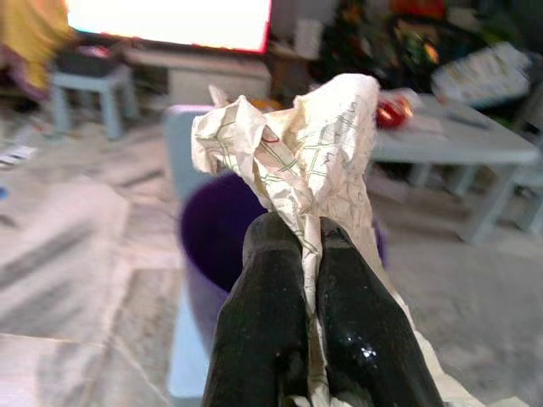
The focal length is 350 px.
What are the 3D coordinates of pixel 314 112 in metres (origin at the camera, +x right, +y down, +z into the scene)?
(0.013, -0.028, 0.107)

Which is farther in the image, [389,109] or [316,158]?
[389,109]

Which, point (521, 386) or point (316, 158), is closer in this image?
point (316, 158)

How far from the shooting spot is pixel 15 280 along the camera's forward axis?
1.006 m

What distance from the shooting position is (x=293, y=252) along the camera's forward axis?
0.222ft

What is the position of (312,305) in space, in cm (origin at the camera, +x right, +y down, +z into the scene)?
(0.8, 2.1, 6.9)

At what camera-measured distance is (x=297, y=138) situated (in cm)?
10.1

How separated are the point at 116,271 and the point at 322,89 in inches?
44.23

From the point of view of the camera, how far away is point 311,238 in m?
0.072

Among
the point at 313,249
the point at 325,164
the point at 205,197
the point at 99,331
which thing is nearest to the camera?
the point at 313,249

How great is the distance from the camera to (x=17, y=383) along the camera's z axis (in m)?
0.817

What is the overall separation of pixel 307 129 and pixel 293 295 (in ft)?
0.188

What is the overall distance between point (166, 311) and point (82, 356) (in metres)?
0.228

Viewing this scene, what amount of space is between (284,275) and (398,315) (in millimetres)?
21

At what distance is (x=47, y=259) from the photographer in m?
1.079

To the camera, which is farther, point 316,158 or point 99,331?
point 99,331

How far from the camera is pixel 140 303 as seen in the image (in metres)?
1.011

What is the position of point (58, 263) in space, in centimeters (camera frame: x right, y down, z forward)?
(-67.2, 19.2, 107.4)

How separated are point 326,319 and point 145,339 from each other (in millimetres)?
1005

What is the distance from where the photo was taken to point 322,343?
0.062 metres

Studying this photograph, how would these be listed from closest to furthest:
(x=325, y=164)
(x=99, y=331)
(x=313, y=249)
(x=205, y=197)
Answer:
1. (x=313, y=249)
2. (x=325, y=164)
3. (x=205, y=197)
4. (x=99, y=331)

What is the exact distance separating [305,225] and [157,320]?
101.9cm

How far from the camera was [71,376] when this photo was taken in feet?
2.756
